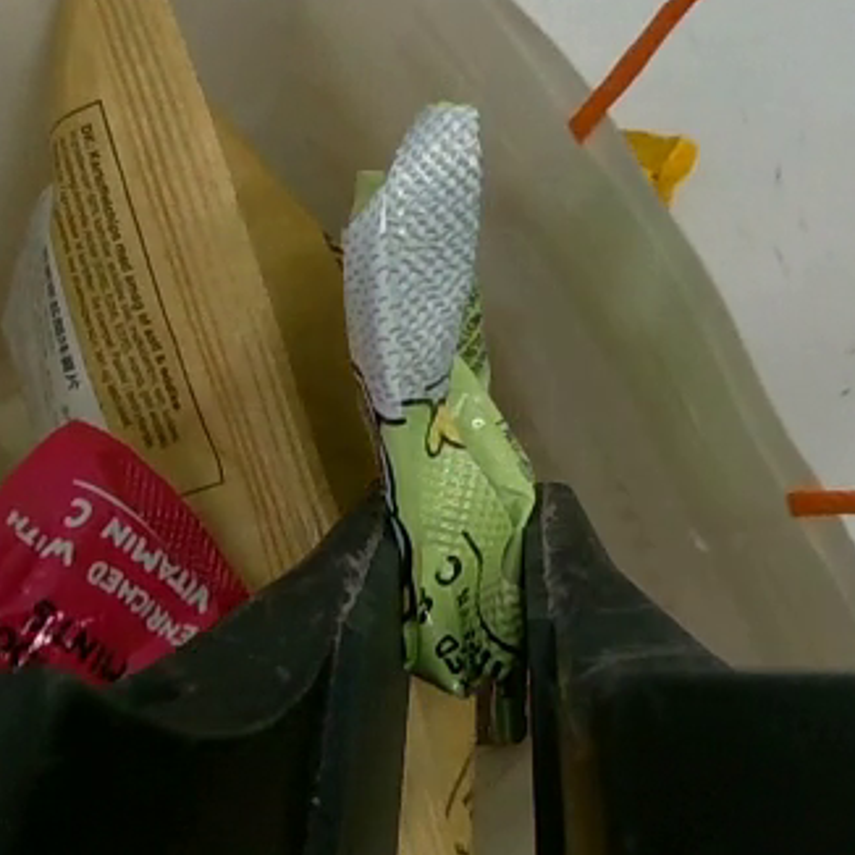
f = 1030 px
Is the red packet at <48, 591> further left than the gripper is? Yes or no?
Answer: yes
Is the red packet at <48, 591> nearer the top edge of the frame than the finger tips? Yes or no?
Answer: no
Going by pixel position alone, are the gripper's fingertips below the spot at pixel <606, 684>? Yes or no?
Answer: no
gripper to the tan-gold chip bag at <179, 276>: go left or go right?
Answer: left
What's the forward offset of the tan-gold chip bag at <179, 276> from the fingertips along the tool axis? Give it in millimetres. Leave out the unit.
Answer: 43
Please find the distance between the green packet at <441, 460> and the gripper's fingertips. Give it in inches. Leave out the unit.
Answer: 1.0
